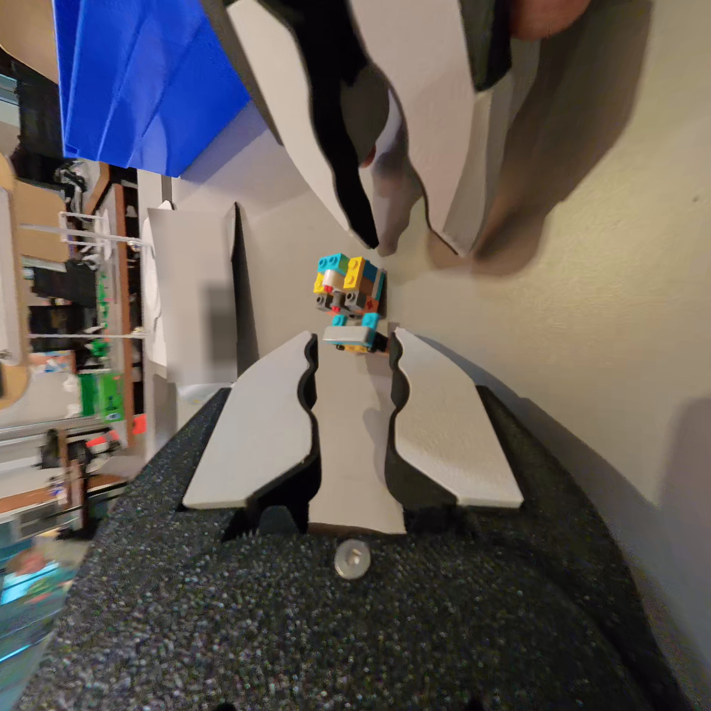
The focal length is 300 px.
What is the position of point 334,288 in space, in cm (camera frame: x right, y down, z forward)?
(-1.1, -3.4, 15.1)

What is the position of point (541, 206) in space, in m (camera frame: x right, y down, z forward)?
(0.068, -0.054, 0.109)

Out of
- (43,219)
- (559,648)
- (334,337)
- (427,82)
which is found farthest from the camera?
(43,219)

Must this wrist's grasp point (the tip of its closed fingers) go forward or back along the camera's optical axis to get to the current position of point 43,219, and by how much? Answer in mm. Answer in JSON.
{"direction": "forward", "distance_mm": 1196}

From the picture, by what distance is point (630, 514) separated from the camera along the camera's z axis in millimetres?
96

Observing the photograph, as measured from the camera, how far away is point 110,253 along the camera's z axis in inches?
56.82

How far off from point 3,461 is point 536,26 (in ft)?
24.04

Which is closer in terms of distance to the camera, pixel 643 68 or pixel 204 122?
pixel 643 68

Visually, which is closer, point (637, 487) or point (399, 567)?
point (399, 567)

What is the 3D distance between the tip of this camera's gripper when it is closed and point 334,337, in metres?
0.01

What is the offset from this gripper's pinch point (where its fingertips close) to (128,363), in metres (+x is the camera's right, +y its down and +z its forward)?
(-1.066, 0.045, 1.259)

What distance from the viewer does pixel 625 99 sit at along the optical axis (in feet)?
0.30

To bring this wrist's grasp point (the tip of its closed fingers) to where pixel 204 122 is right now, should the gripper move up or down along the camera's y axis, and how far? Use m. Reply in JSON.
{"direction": "up", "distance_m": 0.199}

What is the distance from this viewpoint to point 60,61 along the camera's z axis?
11.64 inches

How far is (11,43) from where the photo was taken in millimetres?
1148

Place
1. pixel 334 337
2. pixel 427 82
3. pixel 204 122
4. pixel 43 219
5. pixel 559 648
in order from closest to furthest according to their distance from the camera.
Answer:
pixel 559 648, pixel 427 82, pixel 334 337, pixel 204 122, pixel 43 219

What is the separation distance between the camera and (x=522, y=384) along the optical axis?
0.381 ft

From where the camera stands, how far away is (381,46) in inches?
3.00

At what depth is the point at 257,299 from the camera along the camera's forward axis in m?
0.26

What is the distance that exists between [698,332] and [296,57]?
0.14 meters

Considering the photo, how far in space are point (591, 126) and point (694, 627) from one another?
0.16 meters

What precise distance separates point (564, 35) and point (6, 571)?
6.70 m

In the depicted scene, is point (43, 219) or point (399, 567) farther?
point (43, 219)

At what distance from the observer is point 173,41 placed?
0.604 ft

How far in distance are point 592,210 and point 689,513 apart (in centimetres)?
9.7

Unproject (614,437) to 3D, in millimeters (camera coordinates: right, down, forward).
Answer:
(85, 27, 98)

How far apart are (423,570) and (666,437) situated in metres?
0.09
